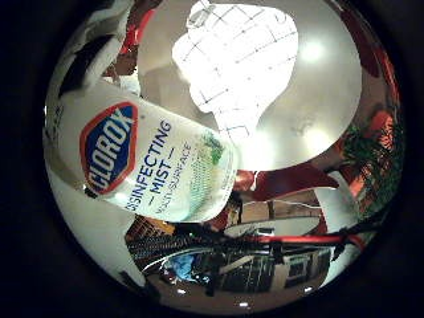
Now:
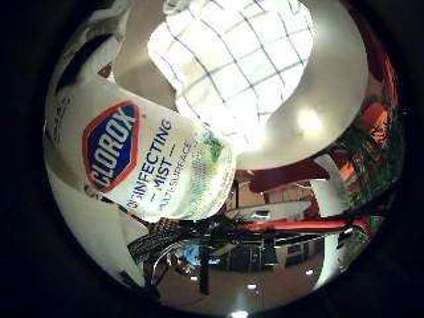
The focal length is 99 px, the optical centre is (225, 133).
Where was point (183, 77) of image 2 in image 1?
[195, 75]
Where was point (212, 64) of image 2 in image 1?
[217, 65]
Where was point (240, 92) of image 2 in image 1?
[237, 84]
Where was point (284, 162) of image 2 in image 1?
[285, 163]
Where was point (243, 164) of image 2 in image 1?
[243, 164]
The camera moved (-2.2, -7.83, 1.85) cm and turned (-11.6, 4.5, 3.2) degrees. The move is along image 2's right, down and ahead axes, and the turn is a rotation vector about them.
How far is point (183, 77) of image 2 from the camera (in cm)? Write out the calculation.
Match in image 1: (195, 75)
Lens distortion: too large to triangulate
Depth ≈ 16.4 cm
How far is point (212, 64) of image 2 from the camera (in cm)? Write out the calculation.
Match in image 1: (217, 65)
Lens distortion: too large to triangulate
Depth ≈ 14.7 cm
